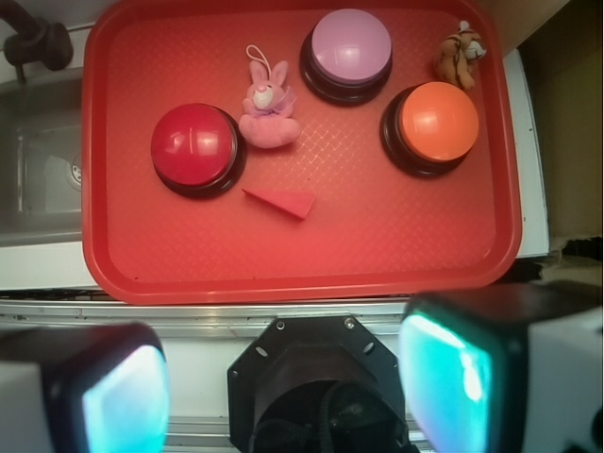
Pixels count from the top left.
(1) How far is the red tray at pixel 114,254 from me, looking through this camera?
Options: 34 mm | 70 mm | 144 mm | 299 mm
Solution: 299 mm
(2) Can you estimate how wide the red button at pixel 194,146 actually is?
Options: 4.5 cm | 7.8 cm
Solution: 7.8 cm
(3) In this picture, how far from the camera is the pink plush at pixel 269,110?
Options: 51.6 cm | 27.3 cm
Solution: 27.3 cm
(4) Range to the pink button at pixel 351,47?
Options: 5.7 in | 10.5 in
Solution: 10.5 in
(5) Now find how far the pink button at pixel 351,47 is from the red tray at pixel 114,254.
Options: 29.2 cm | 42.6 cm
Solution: 29.2 cm
